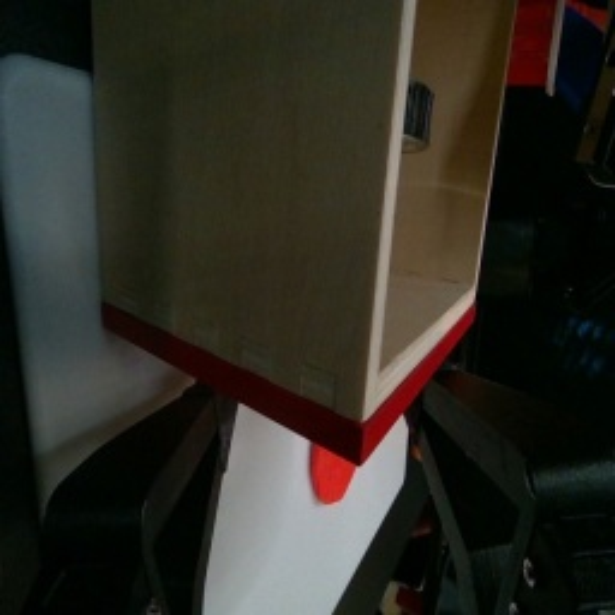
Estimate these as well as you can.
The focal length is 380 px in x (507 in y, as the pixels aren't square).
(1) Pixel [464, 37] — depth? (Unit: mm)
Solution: 128
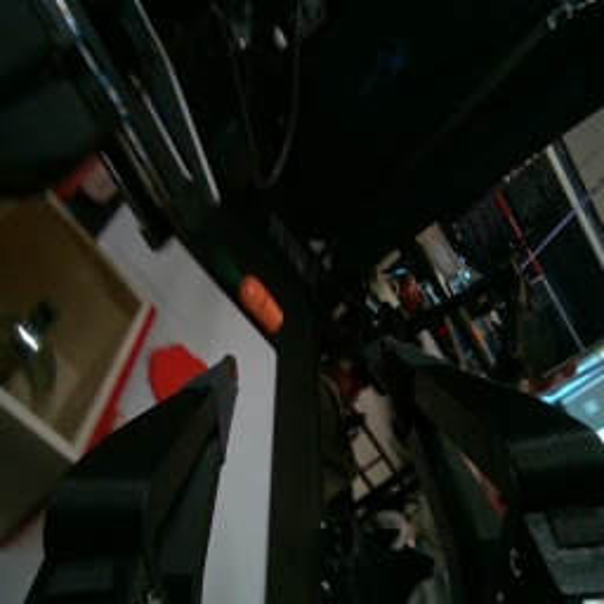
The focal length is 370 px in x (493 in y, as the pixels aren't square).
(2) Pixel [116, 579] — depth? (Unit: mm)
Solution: 67
